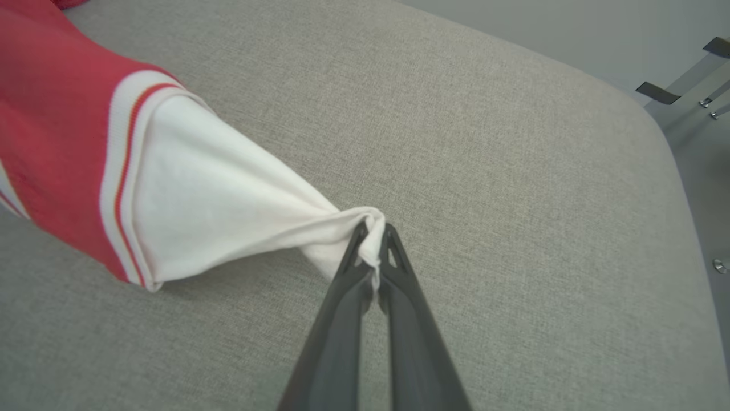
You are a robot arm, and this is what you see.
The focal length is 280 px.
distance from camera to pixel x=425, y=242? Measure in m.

0.169 m.

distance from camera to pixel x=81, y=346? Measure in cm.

12.7 cm.

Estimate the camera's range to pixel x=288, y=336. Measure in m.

0.140 m.

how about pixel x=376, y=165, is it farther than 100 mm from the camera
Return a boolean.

True

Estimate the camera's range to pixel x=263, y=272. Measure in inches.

5.9 in.

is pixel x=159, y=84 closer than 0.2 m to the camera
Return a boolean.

True

